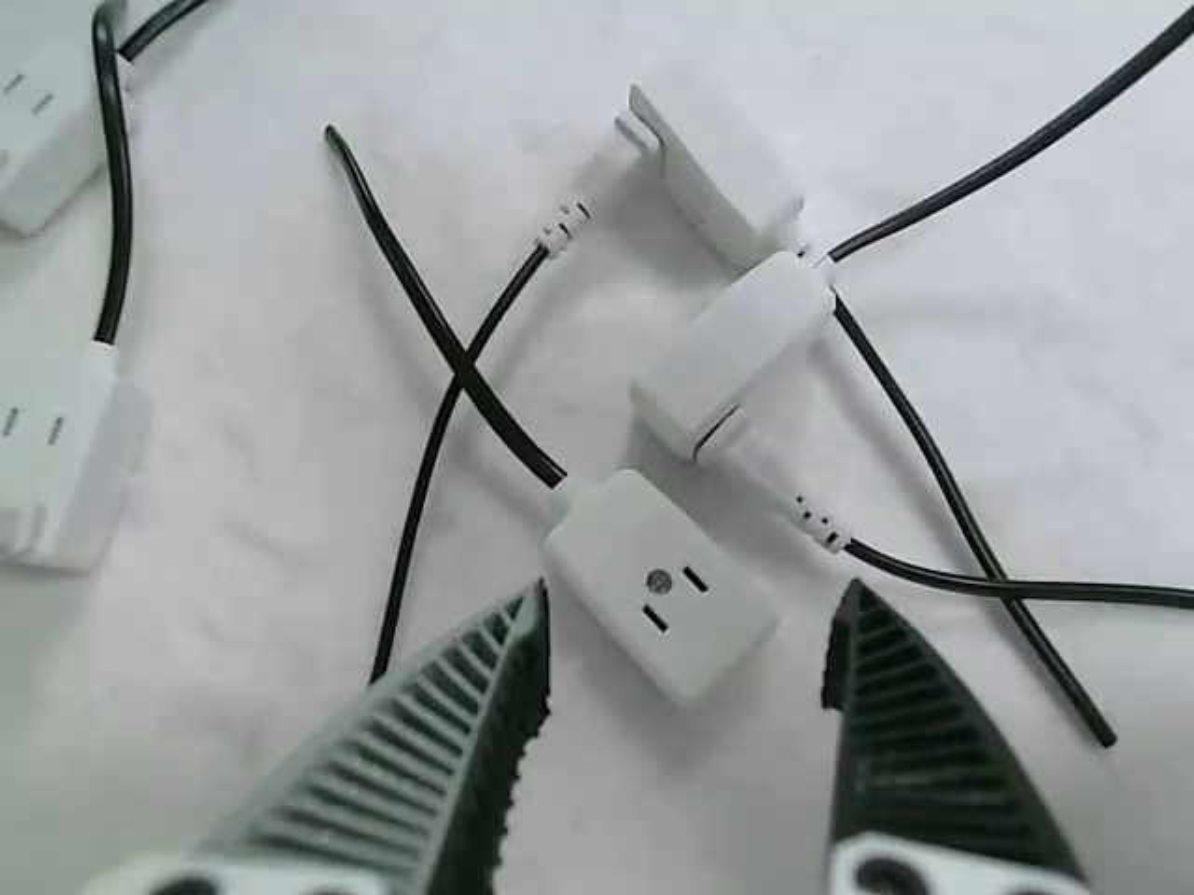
Q1. If you stuck a marker halfway between the white connector block at column 51, row 131 and the white plug at column 773, row 312, which side of the marker would the white connector block at column 51, row 131 be on, left or right?
A1. Left.

Q2. If the photo were flipped upside down, which of the white connector block at column 51, row 131 or the white plug at column 773, row 312 would end up nearer the top edge?
A2. The white plug.

Q3. Scanning the photo from top to bottom, which of the white plug at column 773, row 312 or the white connector block at column 51, row 131 would you reach first?
A3. The white connector block.

Q4. In a horizontally flipped copy of this photo, which side would the white connector block at column 51, row 131 be on compared with the white plug at column 773, row 312, right or left?
A4. Right.

